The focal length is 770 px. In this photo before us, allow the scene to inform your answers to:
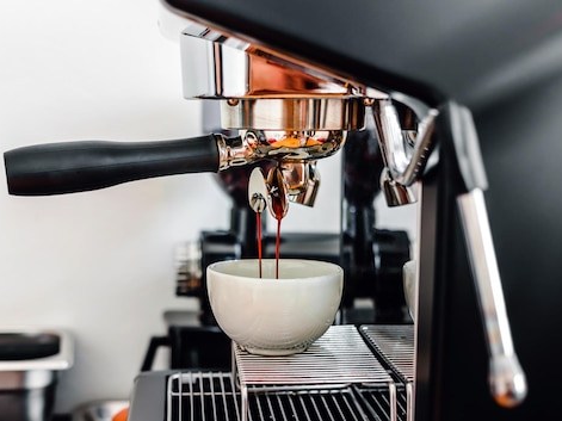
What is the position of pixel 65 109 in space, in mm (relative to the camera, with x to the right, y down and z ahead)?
(-236, -111, 841)

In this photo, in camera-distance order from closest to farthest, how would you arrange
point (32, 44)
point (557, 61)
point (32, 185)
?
point (557, 61) → point (32, 185) → point (32, 44)

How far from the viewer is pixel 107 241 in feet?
2.83

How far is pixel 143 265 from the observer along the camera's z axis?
87 cm

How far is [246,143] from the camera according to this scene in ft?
1.71

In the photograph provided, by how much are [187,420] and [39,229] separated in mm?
413

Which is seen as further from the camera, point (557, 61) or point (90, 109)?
point (90, 109)

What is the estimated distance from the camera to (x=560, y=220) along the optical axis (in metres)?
0.38

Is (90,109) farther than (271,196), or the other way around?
(90,109)

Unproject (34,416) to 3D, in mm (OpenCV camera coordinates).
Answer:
(-234, 196, 730)

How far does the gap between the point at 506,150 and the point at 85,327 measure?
61cm

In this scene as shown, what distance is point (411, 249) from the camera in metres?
0.79

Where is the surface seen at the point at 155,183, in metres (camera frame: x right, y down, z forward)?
(-0.14, -0.03, 0.87)

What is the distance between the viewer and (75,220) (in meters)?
0.85

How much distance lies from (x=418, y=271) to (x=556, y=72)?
0.12 meters

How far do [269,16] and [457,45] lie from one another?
0.29ft

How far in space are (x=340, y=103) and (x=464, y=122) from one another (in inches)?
6.1

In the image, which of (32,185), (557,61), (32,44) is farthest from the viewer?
(32,44)

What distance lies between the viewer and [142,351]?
0.88 meters

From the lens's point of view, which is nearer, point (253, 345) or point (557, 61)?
point (557, 61)

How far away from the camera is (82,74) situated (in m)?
0.84

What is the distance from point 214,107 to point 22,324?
323mm

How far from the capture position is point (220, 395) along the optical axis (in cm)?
57
